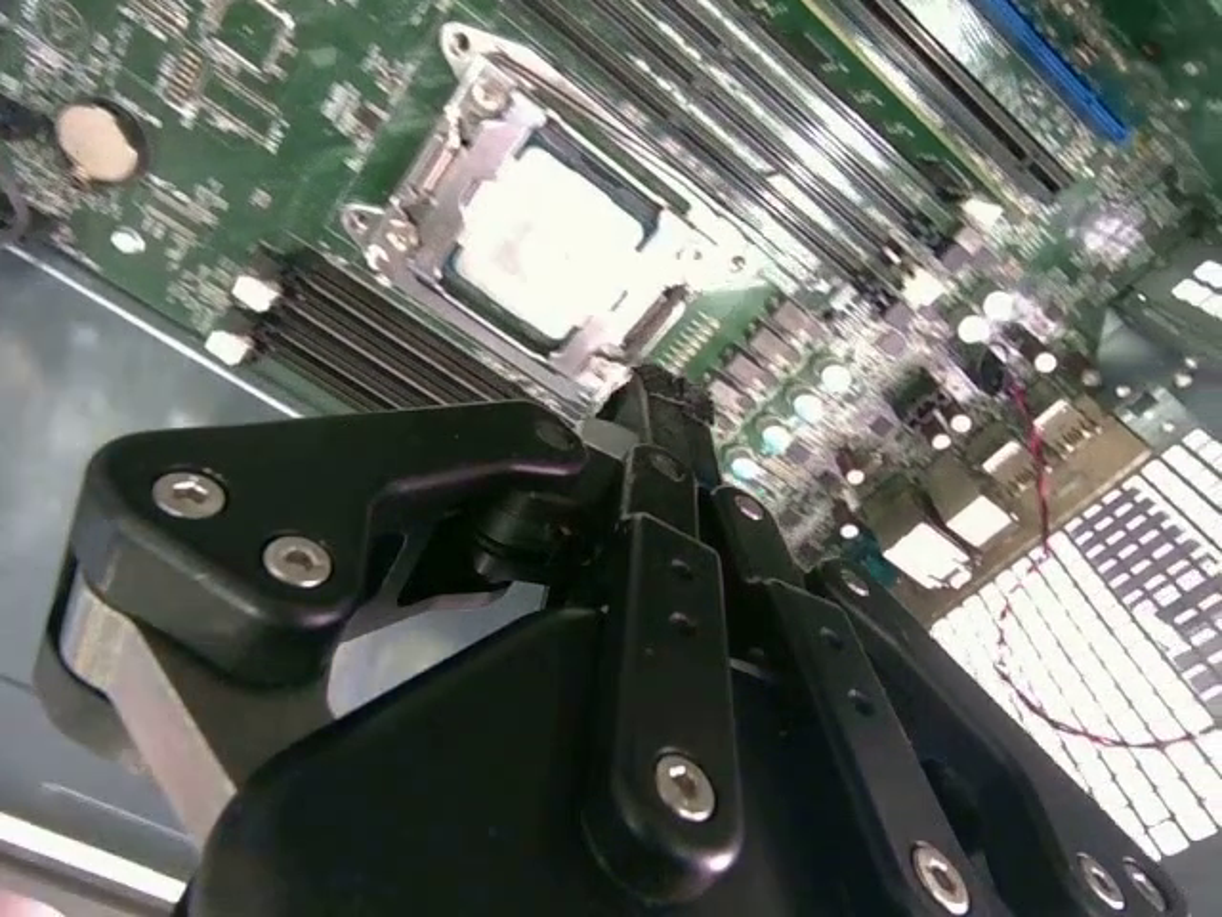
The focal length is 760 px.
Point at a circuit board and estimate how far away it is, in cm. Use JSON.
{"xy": [846, 170], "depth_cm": 20.3}
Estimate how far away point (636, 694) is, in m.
0.070
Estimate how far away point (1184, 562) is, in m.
0.185
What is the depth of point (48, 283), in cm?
21.7
